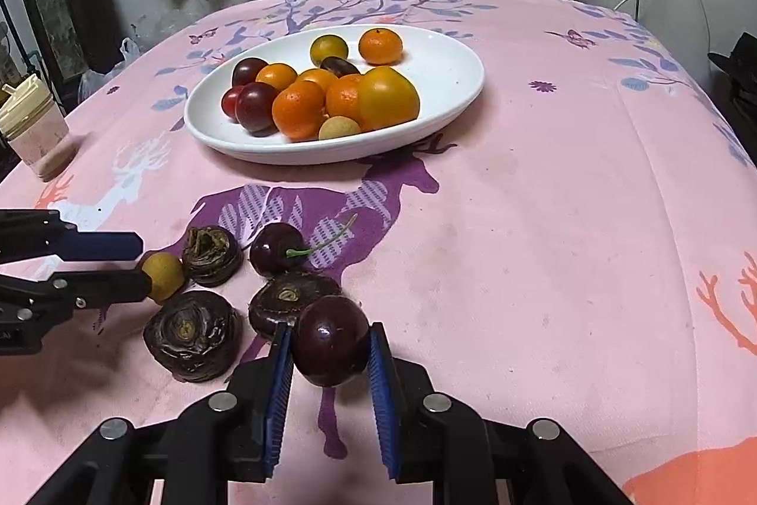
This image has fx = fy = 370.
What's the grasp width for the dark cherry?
2.3 centimetres

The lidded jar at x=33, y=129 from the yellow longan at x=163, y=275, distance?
31.9 centimetres

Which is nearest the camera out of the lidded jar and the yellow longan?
The yellow longan

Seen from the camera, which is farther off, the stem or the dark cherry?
The stem

